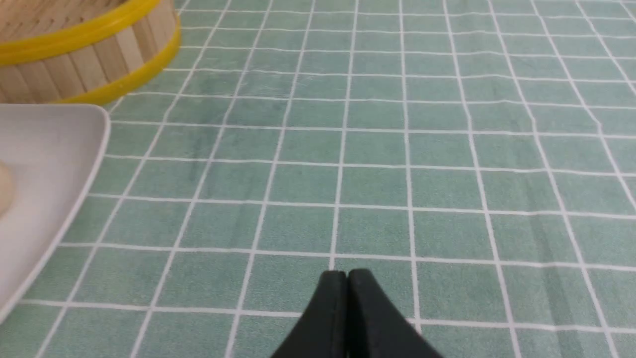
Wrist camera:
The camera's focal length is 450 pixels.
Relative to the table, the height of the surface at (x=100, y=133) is 2.5 centimeters.
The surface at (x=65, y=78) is 3.3 centimeters above the table.
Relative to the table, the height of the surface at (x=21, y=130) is 1.6 centimeters.
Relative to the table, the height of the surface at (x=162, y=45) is 1.9 centimeters.
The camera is 22.7 centimeters above the table.
